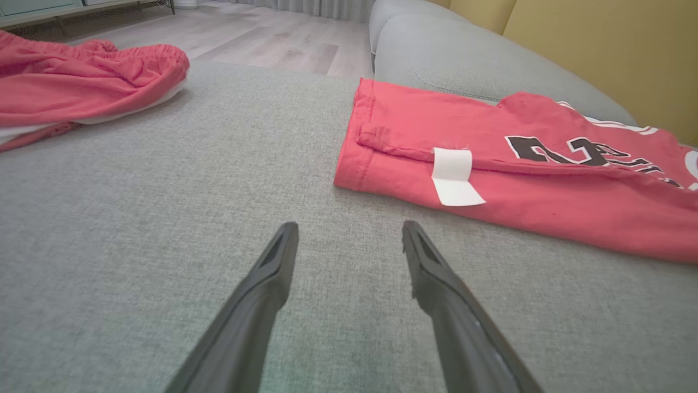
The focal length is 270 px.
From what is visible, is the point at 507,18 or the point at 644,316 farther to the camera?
the point at 507,18

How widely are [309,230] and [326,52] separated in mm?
2080

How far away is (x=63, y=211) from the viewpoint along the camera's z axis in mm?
138

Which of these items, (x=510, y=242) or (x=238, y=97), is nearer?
(x=510, y=242)

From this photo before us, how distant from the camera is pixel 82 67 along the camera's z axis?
0.665ft

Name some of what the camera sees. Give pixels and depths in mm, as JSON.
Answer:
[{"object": "jersey", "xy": [517, 185], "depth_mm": 182}, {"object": "yellow wall", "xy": [600, 49], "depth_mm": 744}]

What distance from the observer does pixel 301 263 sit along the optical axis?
0.133 meters

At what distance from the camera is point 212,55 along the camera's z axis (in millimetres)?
1489

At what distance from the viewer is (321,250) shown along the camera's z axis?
13.9 cm

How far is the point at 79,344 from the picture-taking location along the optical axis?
0.100 meters

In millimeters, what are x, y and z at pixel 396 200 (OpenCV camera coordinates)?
(30, -6, 170)

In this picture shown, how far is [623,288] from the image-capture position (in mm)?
143

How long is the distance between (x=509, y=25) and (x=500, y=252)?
1618 millimetres

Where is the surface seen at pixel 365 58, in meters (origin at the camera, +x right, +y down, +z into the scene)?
(0.118, -1.073, 1.894)

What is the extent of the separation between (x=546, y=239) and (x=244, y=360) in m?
0.176

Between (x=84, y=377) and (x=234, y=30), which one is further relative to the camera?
(x=234, y=30)

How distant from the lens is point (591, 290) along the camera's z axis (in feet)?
0.459

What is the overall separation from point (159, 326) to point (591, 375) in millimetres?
188
